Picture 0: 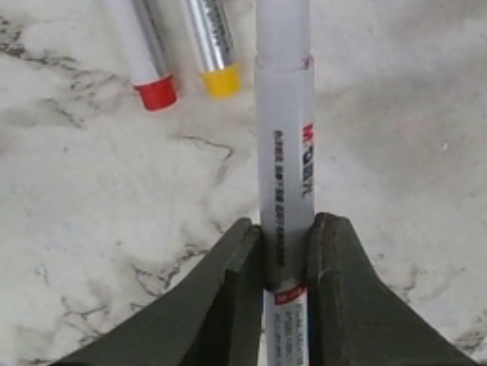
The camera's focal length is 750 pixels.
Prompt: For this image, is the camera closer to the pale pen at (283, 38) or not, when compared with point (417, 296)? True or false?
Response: True

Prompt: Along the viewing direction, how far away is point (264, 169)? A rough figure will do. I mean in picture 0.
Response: Around 128 millimeters

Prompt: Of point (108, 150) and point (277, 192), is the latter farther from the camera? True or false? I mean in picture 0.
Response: False

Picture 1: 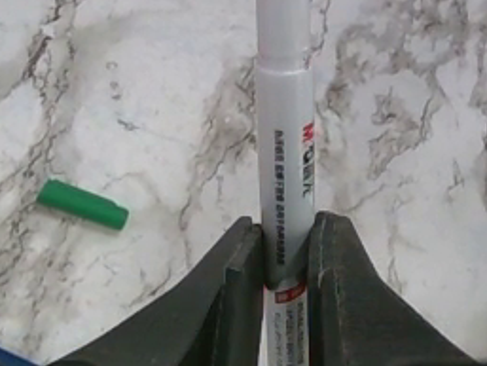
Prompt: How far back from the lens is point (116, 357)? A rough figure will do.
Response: Around 83 millimeters

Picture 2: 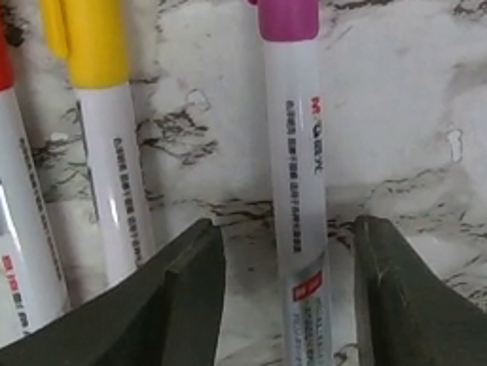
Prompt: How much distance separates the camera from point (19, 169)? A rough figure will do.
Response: Around 145 millimeters

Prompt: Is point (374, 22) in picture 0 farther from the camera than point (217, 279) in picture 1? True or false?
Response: True

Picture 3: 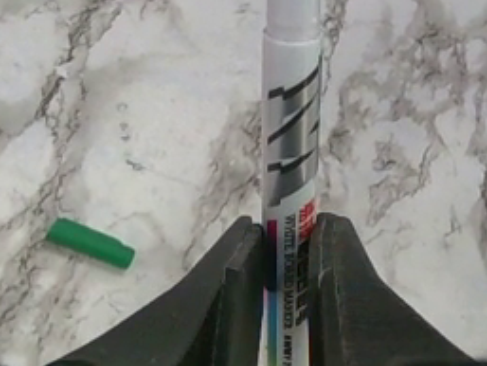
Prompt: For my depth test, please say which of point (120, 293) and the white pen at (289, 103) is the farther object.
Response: Point (120, 293)

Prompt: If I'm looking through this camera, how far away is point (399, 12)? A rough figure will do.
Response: Around 559 millimeters

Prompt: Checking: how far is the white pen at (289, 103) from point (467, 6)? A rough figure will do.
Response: Around 537 millimeters

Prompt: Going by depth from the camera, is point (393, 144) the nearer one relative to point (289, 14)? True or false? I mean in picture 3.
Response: False

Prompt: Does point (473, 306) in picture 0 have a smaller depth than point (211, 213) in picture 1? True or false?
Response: True

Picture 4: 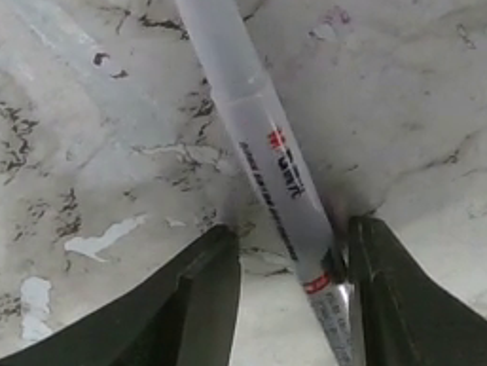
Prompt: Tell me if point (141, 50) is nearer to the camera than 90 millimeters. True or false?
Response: False

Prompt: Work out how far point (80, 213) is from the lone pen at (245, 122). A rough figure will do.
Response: Around 42 millimeters

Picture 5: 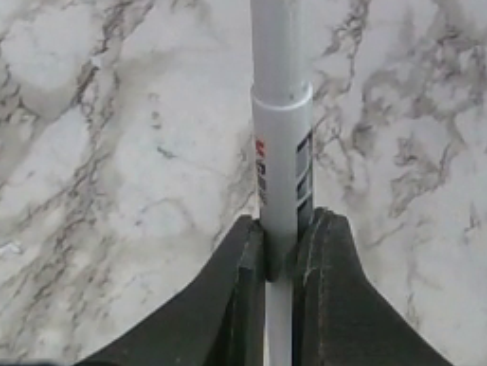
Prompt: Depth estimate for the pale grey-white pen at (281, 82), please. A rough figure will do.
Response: Around 113 millimeters

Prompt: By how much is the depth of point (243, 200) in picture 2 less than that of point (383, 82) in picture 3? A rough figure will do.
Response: 364 millimeters

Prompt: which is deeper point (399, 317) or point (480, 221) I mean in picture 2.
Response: Point (480, 221)

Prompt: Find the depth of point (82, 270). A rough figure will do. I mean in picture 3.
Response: Around 368 millimeters

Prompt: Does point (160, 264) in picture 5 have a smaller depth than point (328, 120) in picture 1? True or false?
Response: True

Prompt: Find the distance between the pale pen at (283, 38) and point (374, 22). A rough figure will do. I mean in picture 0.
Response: Around 85 millimeters

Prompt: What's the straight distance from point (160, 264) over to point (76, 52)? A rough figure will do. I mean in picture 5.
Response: Around 130 millimeters

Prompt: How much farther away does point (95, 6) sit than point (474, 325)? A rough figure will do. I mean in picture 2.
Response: Around 43 millimeters

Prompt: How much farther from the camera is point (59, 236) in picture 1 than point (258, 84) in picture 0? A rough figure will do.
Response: 238 millimeters

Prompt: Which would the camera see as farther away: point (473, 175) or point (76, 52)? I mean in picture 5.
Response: Point (473, 175)

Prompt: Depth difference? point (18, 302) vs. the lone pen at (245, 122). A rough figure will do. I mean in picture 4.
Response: Around 43 millimeters

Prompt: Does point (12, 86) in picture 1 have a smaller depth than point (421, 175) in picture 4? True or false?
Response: False

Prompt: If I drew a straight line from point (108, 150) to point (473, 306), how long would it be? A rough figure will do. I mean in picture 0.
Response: Around 115 millimeters

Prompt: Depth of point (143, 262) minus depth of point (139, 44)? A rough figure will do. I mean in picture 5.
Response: Around -60 millimeters

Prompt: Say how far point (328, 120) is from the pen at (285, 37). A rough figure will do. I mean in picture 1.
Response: Around 343 millimeters

